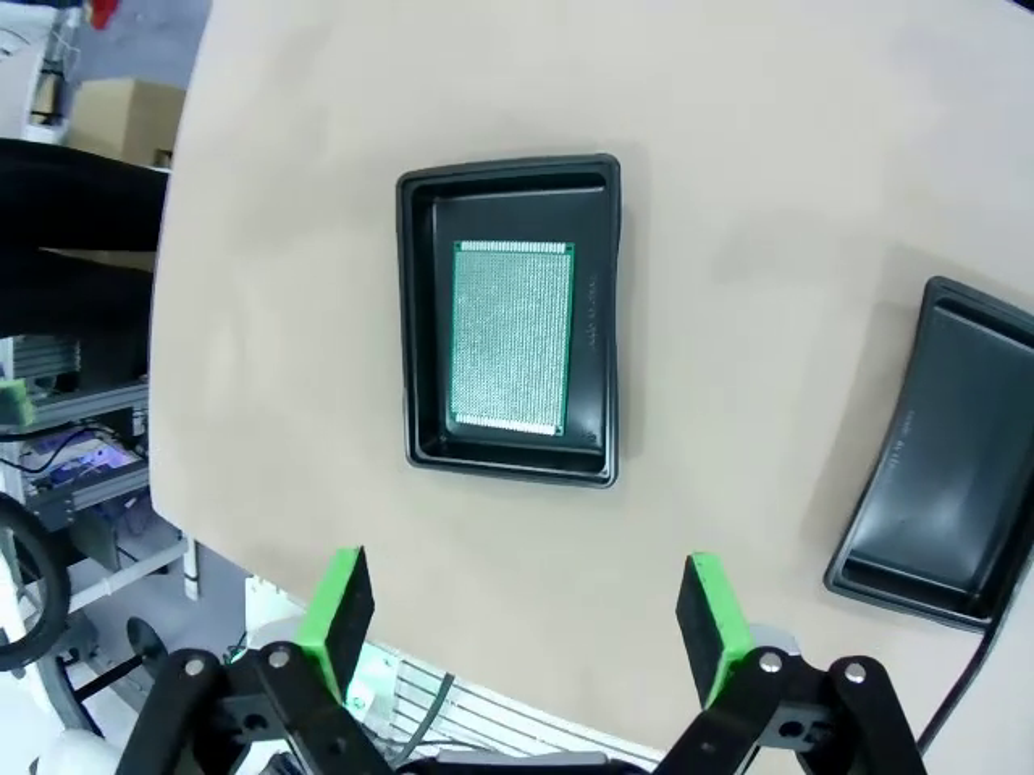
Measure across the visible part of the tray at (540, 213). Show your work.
Physical span ≈ 18.9 cm
Edges: (508, 160), (508, 475)
Apparent span = 475 - 160 = 315 px
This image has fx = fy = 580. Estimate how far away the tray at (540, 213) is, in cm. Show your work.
Distance = focal length · physical span / apparent span = 580 · 18.9 / 315 = 34.8 cm
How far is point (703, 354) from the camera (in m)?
0.328
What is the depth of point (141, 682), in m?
2.300
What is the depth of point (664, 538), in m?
0.355
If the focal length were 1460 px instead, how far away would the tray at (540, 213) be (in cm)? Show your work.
Distance = focal length · physical span / apparent span = 1460 · 18.9 / 315 = 87.6 cm
